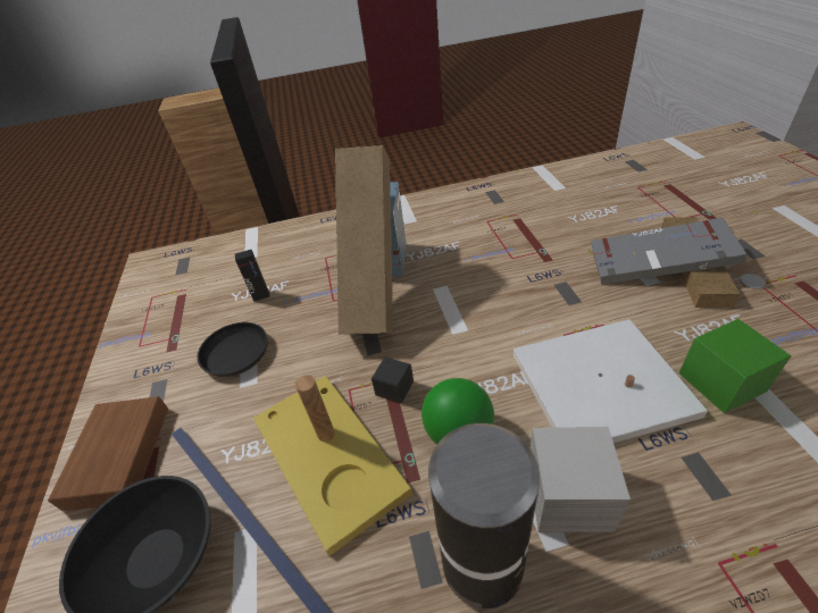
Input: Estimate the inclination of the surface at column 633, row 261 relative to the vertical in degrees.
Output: 78
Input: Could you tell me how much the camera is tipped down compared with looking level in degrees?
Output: 43
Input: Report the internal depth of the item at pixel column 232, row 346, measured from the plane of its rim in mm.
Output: 9
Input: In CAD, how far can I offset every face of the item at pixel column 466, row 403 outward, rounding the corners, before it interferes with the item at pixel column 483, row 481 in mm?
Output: 46
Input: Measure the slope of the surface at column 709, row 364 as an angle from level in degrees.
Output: 90
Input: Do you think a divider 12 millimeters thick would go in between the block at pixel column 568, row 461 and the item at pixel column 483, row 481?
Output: Yes
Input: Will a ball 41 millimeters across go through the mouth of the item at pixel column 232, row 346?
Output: Yes
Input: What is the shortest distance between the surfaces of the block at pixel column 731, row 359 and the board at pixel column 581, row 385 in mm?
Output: 9
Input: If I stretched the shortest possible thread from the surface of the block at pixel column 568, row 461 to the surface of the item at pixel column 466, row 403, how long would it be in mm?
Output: 31
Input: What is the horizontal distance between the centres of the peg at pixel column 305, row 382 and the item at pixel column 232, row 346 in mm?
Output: 152
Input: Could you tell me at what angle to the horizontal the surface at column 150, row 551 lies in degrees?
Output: 0
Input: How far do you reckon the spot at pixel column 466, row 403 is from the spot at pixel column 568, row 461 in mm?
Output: 79
